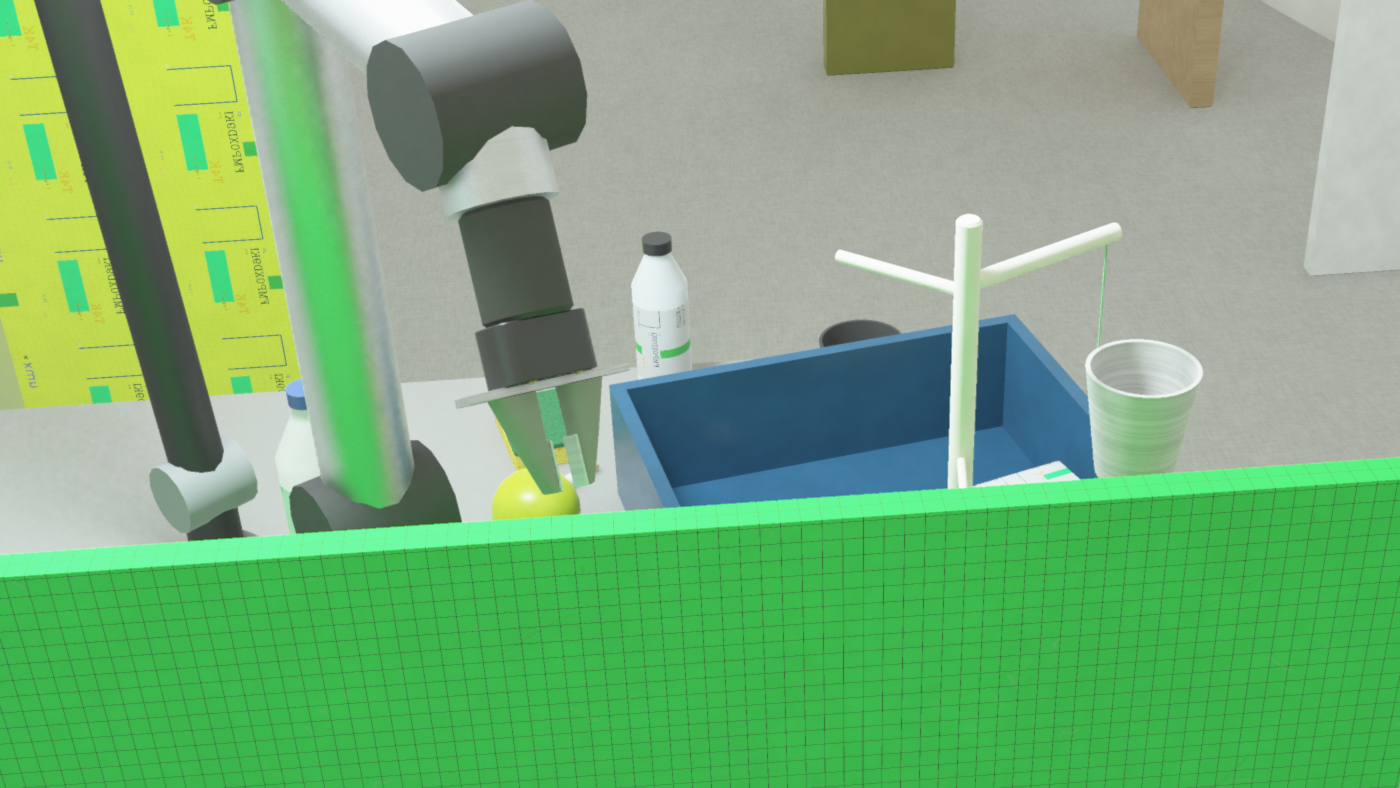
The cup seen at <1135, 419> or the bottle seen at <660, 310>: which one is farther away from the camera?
the bottle
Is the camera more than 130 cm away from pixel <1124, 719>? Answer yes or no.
no
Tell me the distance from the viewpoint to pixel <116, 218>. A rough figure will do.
146 cm
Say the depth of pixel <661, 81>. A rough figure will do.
492 cm
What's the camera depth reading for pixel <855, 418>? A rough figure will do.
176 cm
